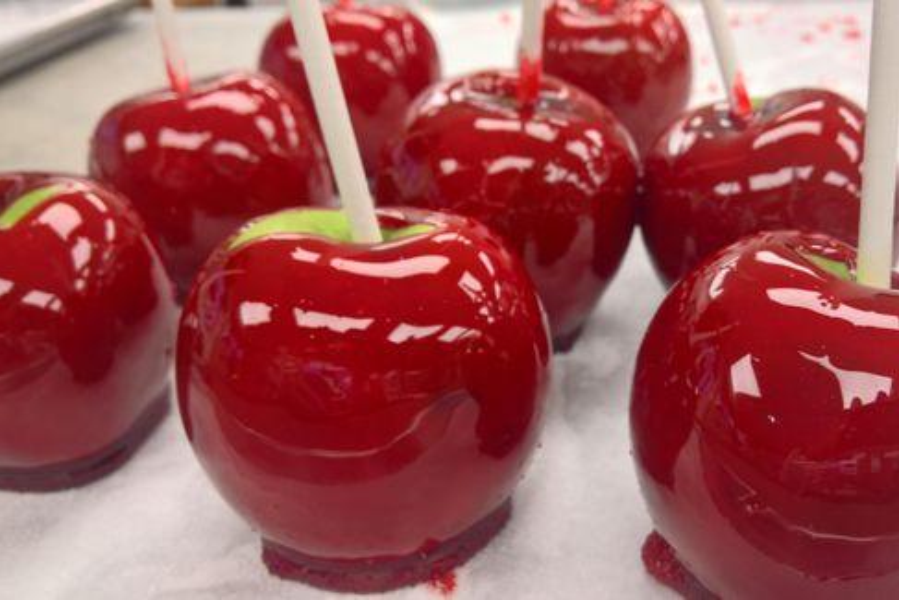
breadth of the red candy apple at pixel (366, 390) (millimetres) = 80
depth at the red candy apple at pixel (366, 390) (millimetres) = 340
